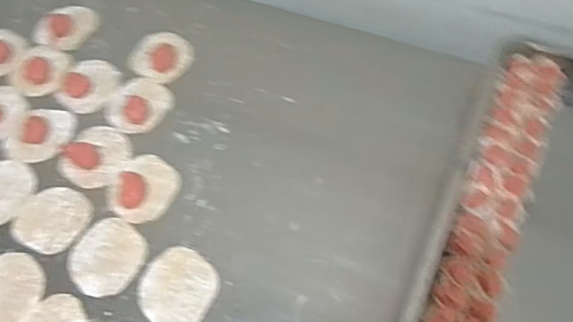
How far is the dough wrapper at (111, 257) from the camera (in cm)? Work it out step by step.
Opposite edges: (134, 227), (79, 291)
Physical size: about 9.5 cm
Apparent size = sqrt((134 - 79)^2 + (291 - 227)^2) = 84 px
Focal length: about 540 px
Depth = focal length * physical size / apparent size = 540 * 9.5 / 84 = 61.1 cm
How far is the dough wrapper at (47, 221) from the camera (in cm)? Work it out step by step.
Opposite edges: (74, 189), (30, 249)
Physical size: about 8.9 cm
Apparent size = sqrt((74 - 30)^2 + (249 - 189)^2) = 74 px
Depth = focal length * physical size / apparent size = 540 * 8.9 / 74 = 64.9 cm
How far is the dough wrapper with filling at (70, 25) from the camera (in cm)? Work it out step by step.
Opposite edges: (34, 27), (97, 27)
Physical size: about 9.6 cm
Apparent size = 97 - 34 = 63 px
Depth = focal length * physical size / apparent size = 540 * 9.6 / 63 = 82.3 cm
